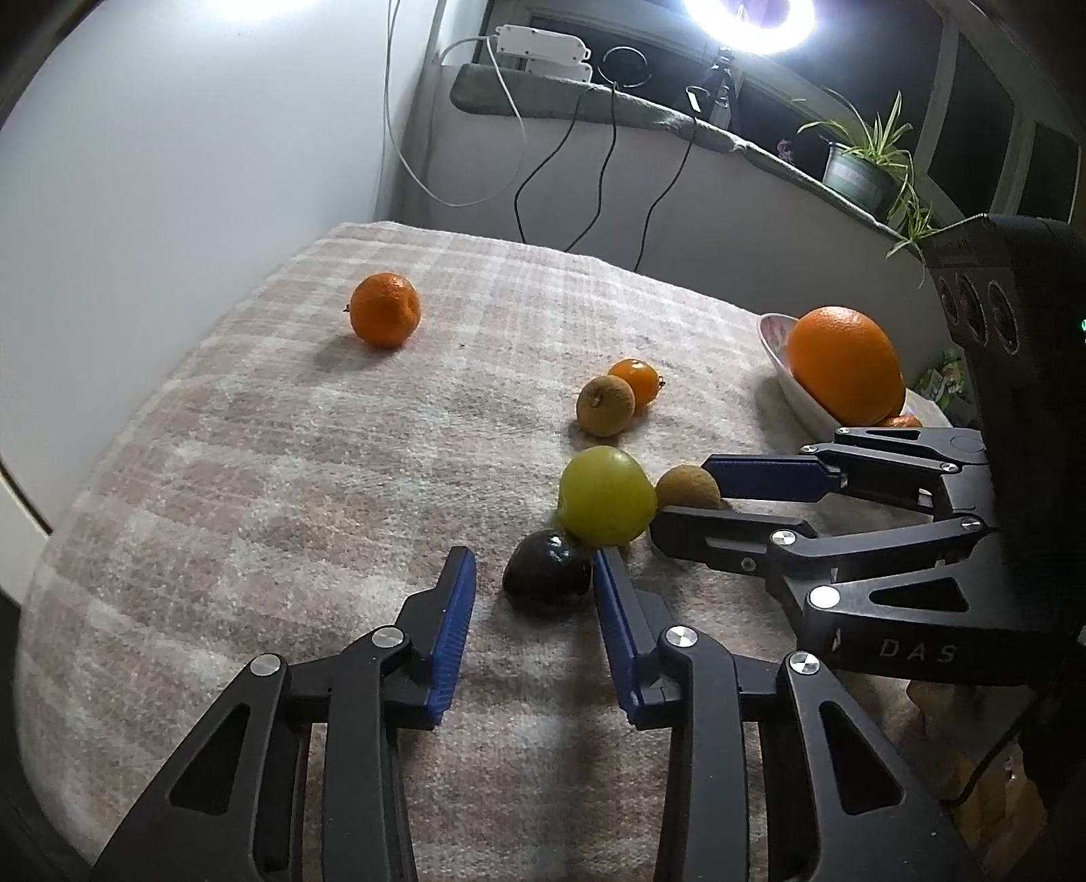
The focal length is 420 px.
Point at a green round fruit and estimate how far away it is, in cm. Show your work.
Position in the image: (605, 494)
Opposite edges: (563, 472), (648, 523)
Span in the image = √((648 - 563)² + (523 - 472)²) = 99 px
True span ≈ 3.3 cm
Distance from the camera = focal length × true span / span in the image = 420 × 3.3 / 99 = 14.0 cm
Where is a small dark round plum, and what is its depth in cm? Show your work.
Position in the image: (548, 570)
Opposite edges: (544, 604), (551, 529)
Span in the image = √((551 - 544)² + (604 - 529)²) = 75 px
True span ≈ 2.2 cm
Distance from the camera = focal length × true span / span in the image = 420 × 2.2 / 75 = 12.3 cm
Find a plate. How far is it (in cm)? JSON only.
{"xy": [774, 326], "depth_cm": 27.6}
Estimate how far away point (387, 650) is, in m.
0.073
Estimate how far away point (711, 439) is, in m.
0.203
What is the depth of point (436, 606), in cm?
9.1
